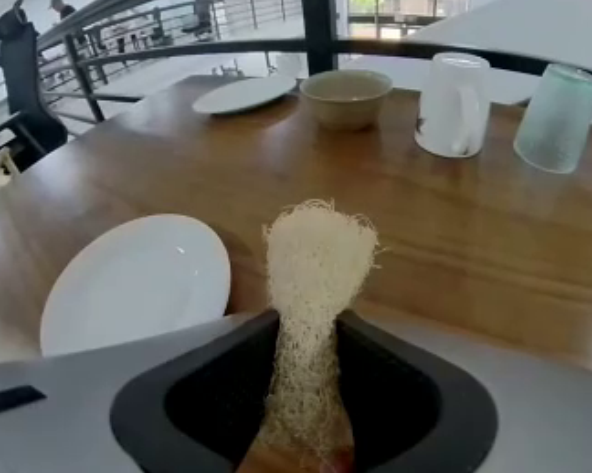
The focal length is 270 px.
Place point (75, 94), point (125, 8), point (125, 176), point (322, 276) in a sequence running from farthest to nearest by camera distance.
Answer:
point (75, 94), point (125, 8), point (125, 176), point (322, 276)

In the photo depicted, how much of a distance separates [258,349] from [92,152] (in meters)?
0.447

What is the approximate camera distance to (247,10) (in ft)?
12.023

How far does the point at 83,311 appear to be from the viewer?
18.7 cm

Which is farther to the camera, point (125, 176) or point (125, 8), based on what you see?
point (125, 8)

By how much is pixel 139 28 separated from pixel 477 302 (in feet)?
15.965

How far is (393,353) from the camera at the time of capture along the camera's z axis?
0.252 ft

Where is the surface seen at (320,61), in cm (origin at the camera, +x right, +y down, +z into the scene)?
(4.6, -35.3, 48.6)

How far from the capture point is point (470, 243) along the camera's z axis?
7.35 inches

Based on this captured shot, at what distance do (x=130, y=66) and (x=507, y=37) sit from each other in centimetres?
462.1

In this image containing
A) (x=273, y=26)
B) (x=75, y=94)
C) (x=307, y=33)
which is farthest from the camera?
(x=273, y=26)

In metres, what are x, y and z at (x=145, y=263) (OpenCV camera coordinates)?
(-0.121, 0.025, 0.215)

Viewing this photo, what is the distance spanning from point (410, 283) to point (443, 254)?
0.036 metres

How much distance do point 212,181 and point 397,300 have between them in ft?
0.685

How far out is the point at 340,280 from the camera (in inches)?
4.26

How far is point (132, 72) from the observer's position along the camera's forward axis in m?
3.344

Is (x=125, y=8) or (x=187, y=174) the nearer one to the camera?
(x=187, y=174)

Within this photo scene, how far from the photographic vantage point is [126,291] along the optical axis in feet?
0.656

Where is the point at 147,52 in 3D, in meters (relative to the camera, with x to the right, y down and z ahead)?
(-0.507, -0.577, 0.726)

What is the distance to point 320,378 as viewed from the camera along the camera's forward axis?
104 millimetres

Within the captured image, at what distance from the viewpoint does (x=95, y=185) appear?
0.309 metres

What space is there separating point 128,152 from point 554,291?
48.9cm

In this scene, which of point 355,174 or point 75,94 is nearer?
point 355,174
